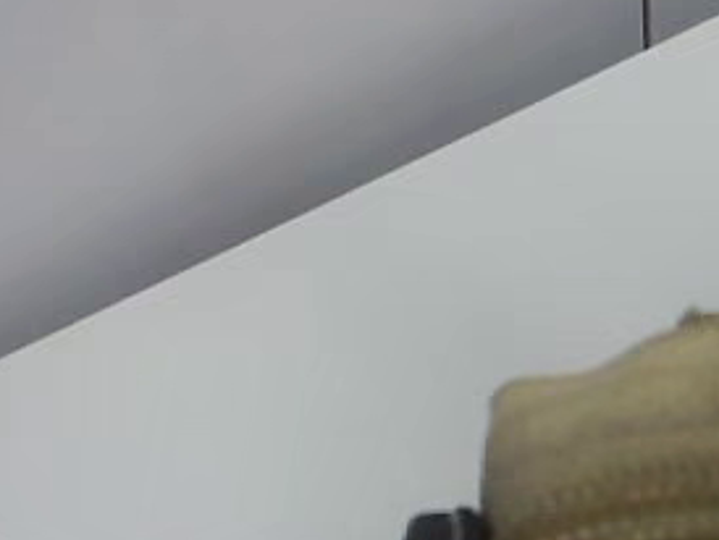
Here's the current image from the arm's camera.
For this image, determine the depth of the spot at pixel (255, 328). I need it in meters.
0.473 meters
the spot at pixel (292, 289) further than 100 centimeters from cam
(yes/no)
no
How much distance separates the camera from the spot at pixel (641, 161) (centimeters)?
50.0 centimeters
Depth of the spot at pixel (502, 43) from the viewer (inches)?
22.5 inches
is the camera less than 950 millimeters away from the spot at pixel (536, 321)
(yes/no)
yes
